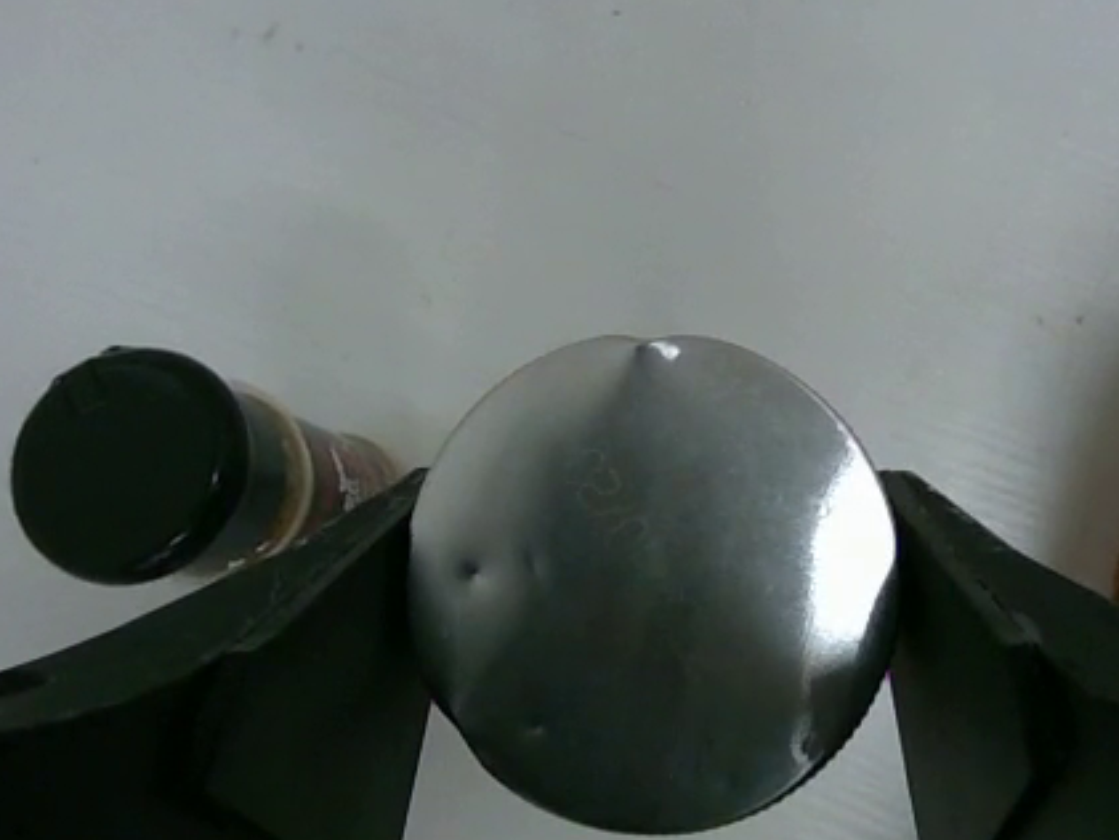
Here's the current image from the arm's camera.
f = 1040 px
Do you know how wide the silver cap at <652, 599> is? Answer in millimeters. 53 mm
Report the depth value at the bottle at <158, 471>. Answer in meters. 0.173 m
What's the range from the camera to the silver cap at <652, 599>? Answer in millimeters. 111 mm
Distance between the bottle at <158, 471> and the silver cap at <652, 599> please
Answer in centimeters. 10.6 cm
